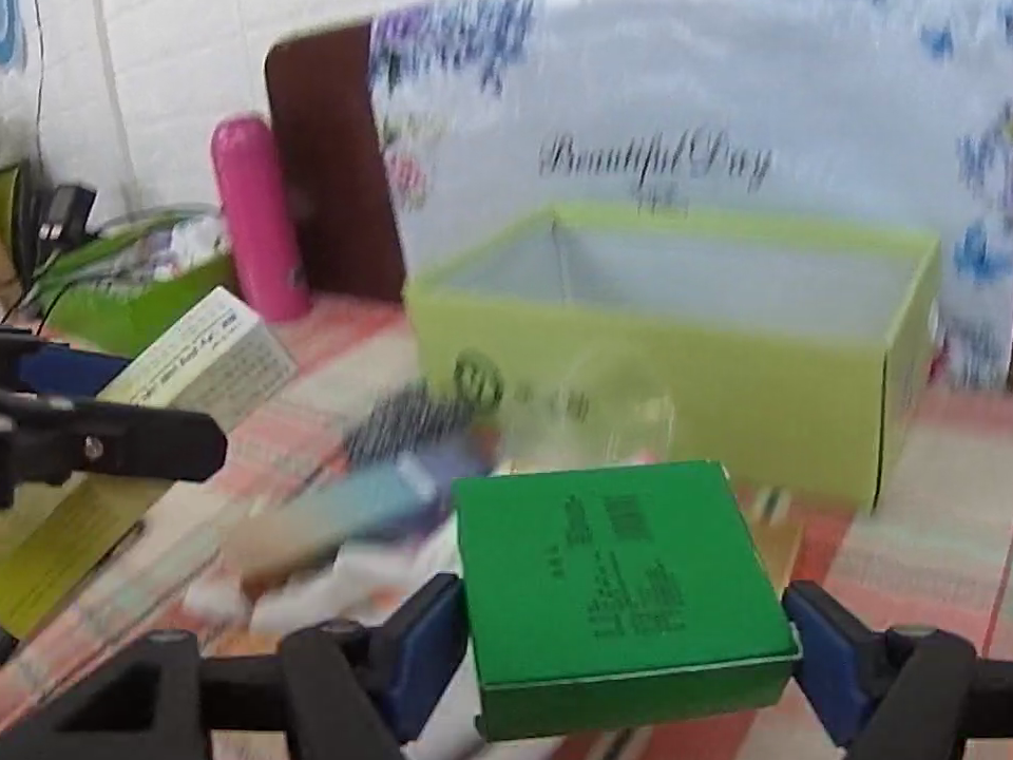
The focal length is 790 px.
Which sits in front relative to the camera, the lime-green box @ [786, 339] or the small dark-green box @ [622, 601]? The small dark-green box
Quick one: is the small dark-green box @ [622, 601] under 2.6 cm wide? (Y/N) N
